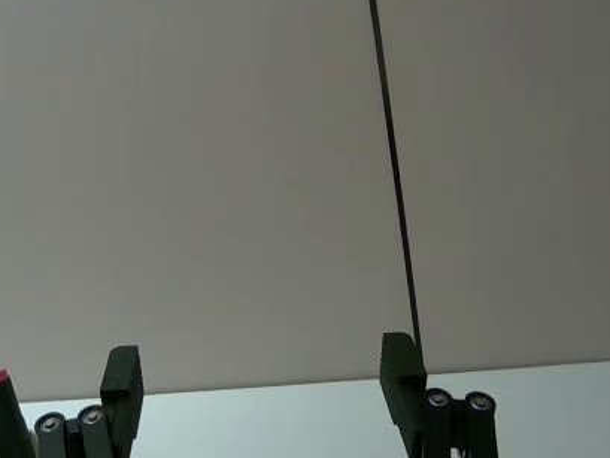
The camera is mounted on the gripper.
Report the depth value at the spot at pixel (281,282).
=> Roughly 0.440 meters.
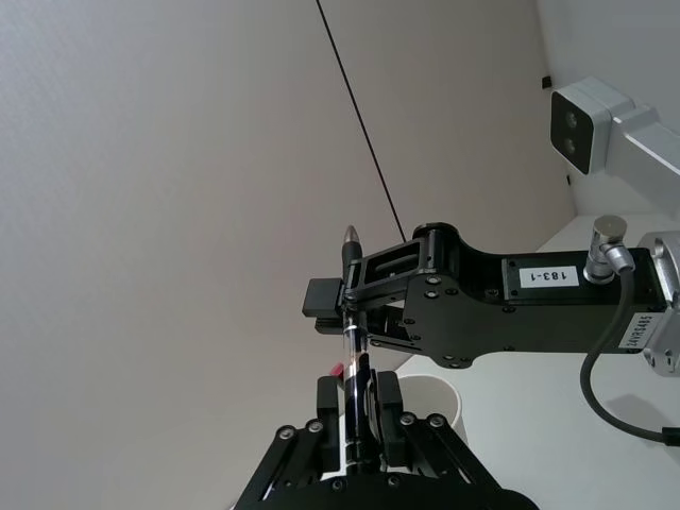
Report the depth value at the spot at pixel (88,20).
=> Roughly 0.352 meters.
